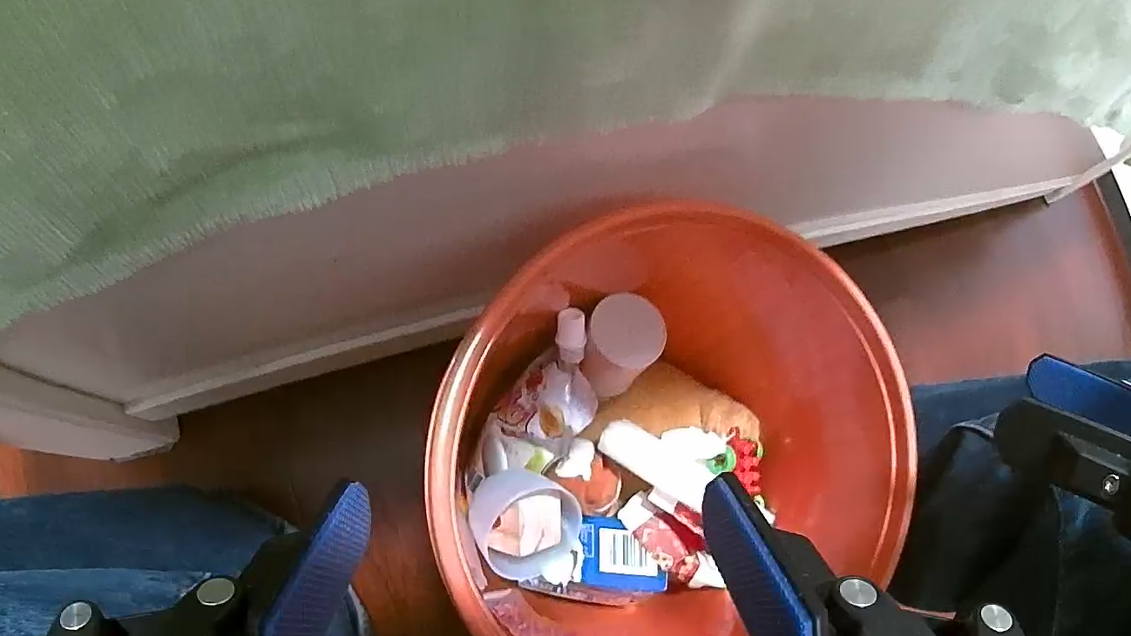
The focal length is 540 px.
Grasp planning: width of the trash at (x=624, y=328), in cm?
5.7 cm.

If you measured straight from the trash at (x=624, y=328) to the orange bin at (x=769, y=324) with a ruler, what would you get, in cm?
8.7 cm.

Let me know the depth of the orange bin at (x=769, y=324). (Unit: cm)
29.5 cm.

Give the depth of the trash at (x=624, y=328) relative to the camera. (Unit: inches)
11.9 in.

